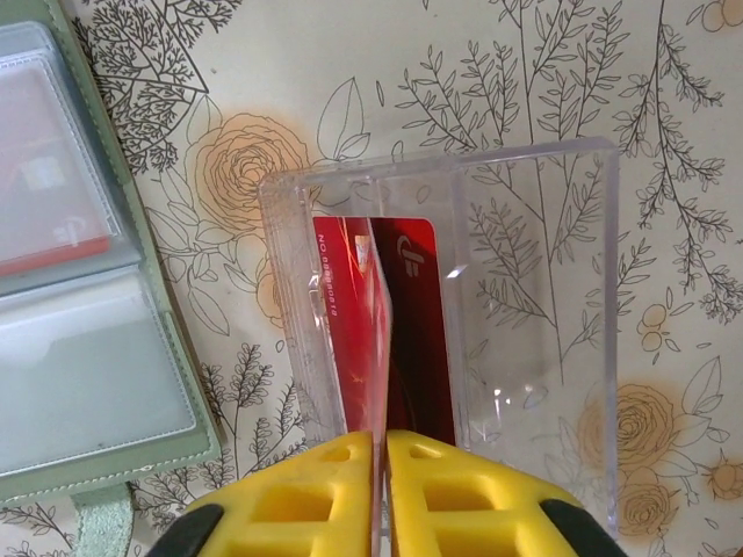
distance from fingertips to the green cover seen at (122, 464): 120 millimeters
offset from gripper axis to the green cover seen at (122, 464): left by 92 millimeters, down by 58 millimeters
